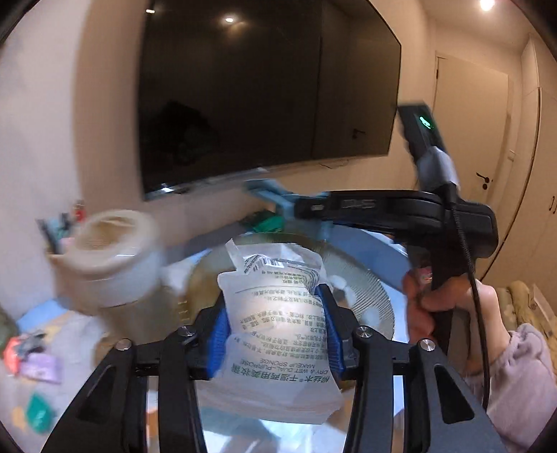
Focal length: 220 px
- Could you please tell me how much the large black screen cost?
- Can't tell from the photo.
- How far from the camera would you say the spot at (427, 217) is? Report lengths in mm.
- 107 millimetres
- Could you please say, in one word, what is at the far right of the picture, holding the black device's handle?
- Hand
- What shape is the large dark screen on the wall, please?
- Rectangular.
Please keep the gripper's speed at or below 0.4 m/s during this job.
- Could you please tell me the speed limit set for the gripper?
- The gripper's speed limit is 0.4 m/s.
